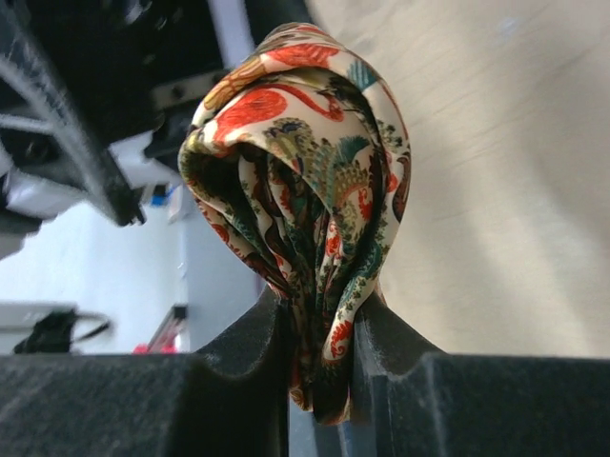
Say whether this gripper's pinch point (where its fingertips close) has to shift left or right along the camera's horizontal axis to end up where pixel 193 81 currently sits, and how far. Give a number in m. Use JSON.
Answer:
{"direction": "left", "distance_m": 0.059}

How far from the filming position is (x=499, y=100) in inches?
9.47

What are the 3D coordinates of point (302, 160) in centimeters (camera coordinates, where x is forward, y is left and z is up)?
(8.2, 0.0, 1.3)

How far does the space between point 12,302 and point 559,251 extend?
2795mm

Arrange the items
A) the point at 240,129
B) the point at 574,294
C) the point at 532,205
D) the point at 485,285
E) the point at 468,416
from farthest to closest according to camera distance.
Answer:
the point at 485,285 > the point at 532,205 > the point at 574,294 > the point at 240,129 > the point at 468,416

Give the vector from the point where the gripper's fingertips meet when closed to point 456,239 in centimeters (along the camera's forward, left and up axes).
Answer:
(11.0, -9.0, 1.1)

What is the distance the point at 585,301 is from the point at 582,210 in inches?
1.70

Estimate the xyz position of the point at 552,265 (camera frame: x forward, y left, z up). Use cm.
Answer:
(20.2, -12.5, -1.9)

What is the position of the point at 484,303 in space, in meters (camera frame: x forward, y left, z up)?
(0.235, -0.105, -0.044)

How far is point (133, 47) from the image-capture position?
0.580 feet

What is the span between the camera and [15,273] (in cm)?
241.2

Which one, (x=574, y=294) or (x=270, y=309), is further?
(x=574, y=294)

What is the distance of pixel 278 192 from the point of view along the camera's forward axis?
9.6 centimetres

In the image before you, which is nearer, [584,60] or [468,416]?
[468,416]

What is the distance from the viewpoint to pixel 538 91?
0.718 feet

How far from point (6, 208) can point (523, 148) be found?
47.3cm

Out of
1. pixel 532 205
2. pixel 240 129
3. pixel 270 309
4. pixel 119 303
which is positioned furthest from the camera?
pixel 119 303

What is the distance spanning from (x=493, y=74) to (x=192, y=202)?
69.1 centimetres

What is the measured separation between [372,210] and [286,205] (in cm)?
2.0

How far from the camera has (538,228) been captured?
0.692ft

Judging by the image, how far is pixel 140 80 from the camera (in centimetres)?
18.1

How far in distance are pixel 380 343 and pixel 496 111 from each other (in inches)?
8.33

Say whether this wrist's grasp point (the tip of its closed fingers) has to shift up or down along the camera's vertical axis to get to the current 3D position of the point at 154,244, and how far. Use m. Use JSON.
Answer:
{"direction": "down", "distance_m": 0.086}

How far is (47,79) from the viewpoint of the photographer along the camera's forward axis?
0.12 metres

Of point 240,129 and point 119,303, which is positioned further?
point 119,303

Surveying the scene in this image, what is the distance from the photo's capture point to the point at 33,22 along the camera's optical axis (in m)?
0.15

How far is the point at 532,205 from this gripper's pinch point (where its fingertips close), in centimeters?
13.7
